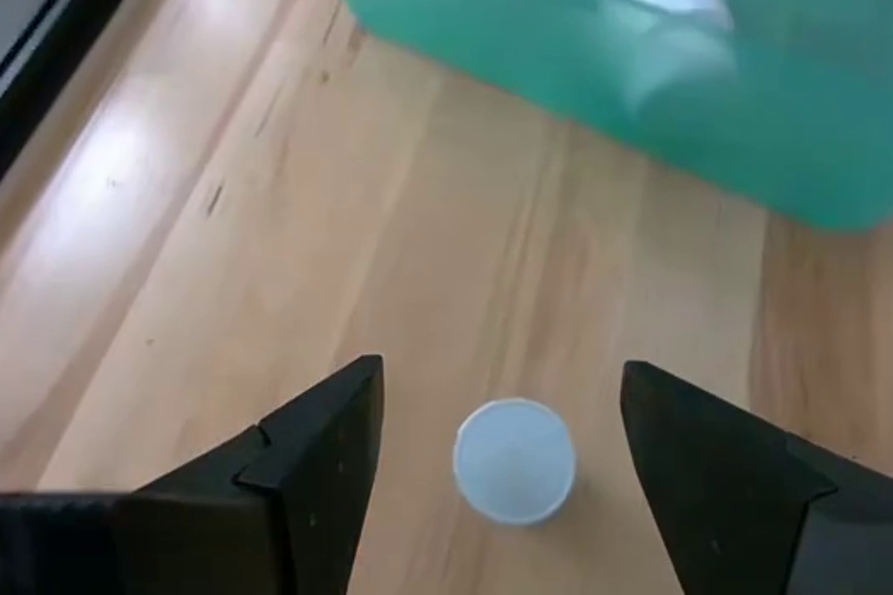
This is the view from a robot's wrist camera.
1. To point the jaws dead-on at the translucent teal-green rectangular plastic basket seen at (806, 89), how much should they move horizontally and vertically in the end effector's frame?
Right by 8 centimetres / up by 6 centimetres.
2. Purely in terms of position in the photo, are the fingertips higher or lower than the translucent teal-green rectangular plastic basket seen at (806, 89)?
Lower.
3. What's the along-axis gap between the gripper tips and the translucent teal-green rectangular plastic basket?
6 centimetres.
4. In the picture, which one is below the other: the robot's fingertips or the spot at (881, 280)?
The robot's fingertips.
